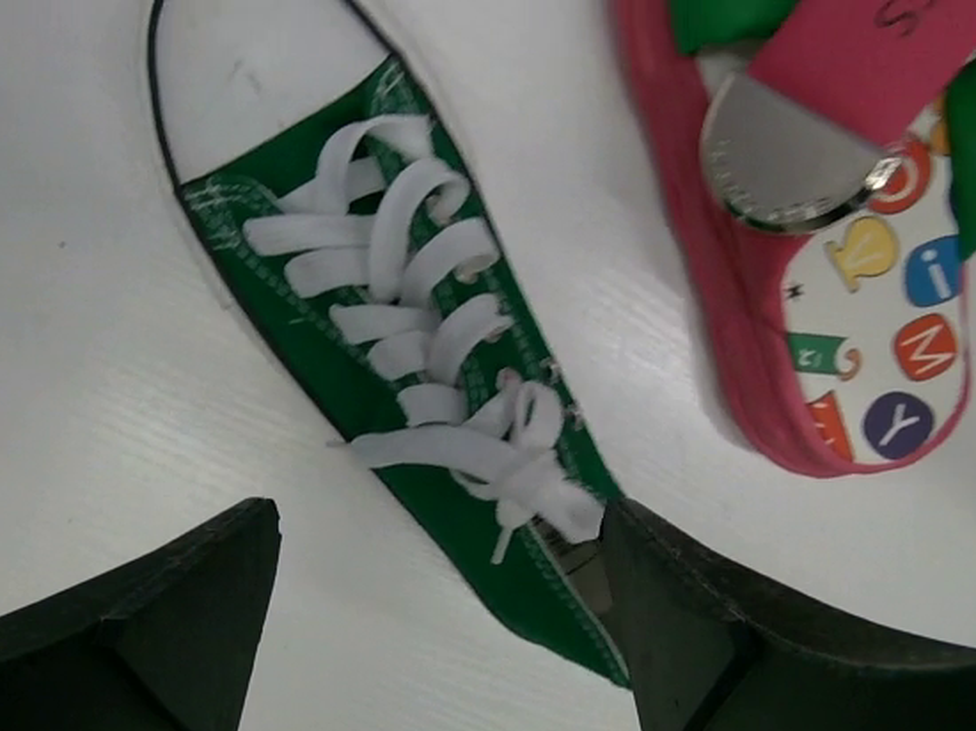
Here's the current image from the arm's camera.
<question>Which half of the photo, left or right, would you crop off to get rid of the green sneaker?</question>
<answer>Left</answer>
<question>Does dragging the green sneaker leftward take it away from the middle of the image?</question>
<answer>Yes</answer>
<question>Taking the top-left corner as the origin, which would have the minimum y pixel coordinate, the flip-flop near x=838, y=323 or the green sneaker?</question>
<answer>The green sneaker</answer>
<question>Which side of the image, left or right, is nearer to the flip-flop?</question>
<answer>Right</answer>
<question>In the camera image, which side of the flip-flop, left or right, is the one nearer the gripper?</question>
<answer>Left</answer>
